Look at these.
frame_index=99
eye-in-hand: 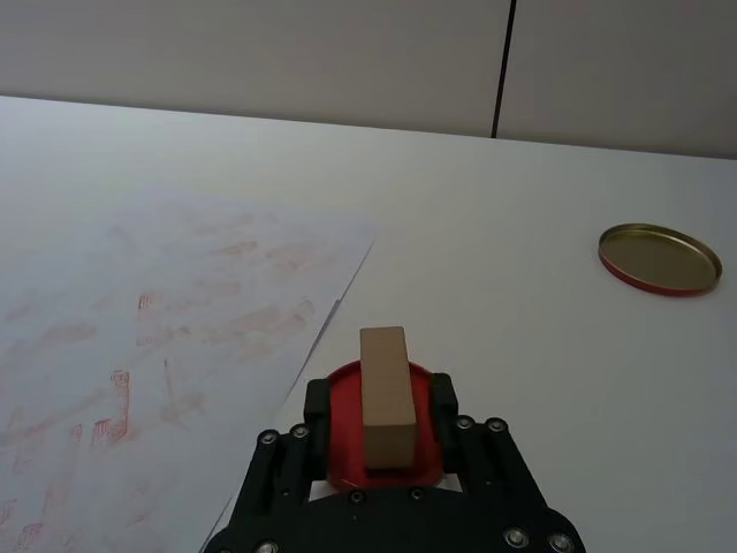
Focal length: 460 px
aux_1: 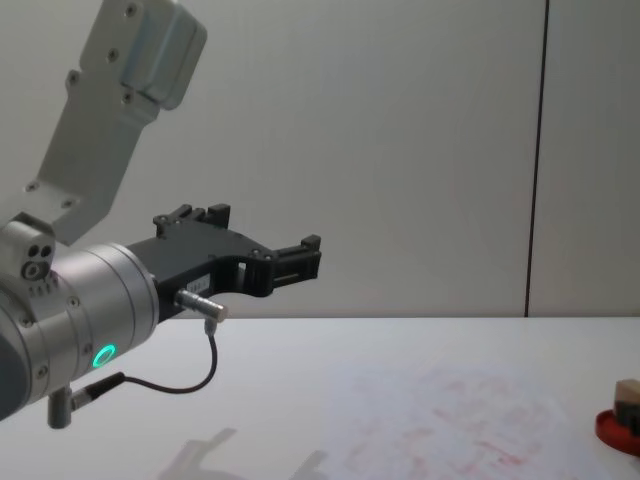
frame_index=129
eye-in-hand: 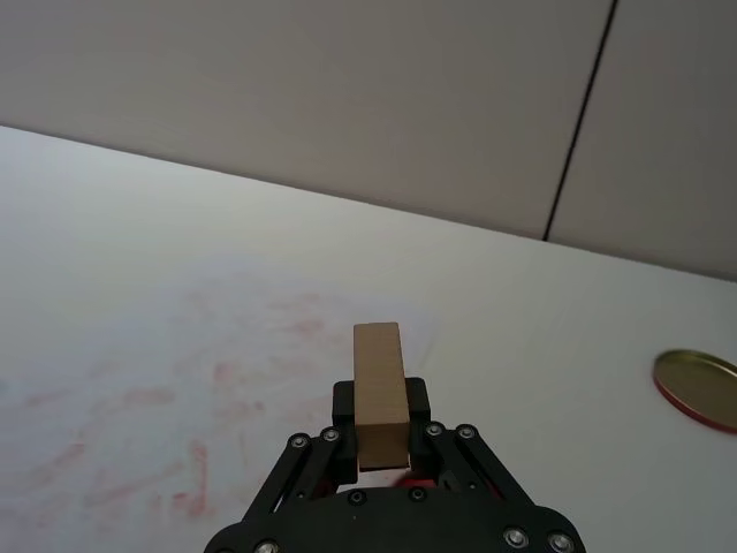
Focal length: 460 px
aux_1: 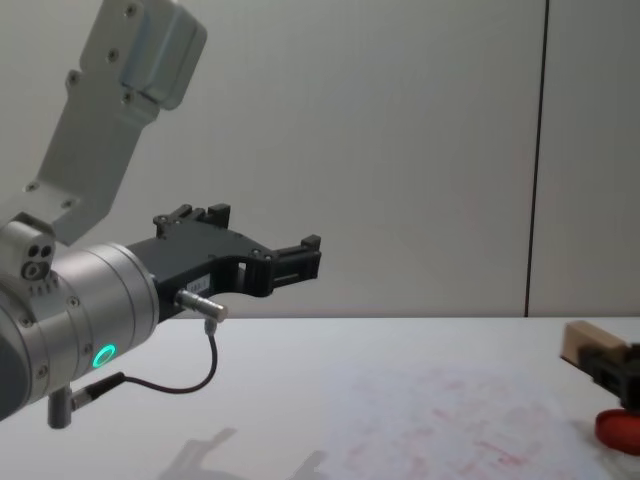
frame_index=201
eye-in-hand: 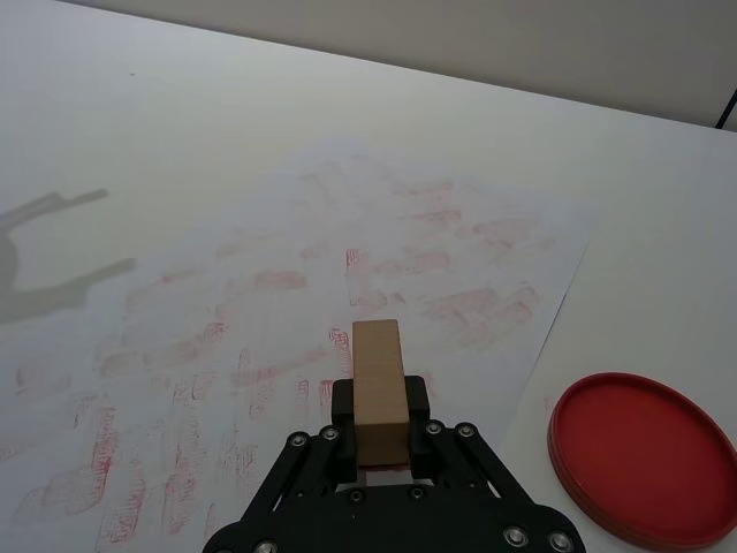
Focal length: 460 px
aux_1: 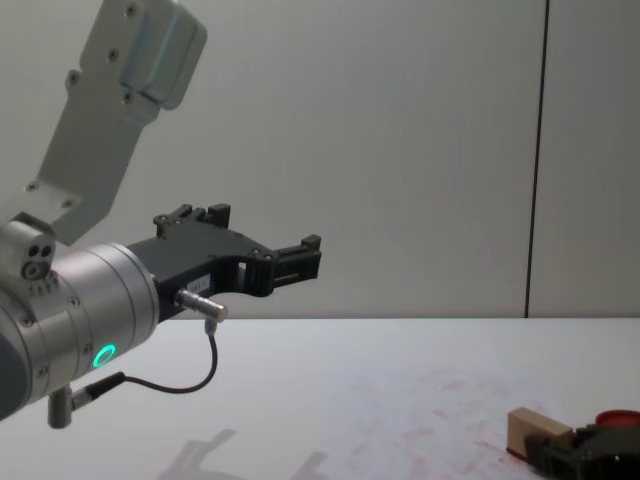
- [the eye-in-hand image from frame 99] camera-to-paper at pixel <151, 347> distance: 24.2 cm
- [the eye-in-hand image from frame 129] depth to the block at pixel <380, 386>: 16.2 cm
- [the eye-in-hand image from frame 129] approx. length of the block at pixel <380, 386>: 5.4 cm
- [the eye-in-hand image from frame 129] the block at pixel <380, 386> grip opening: 1.9 cm
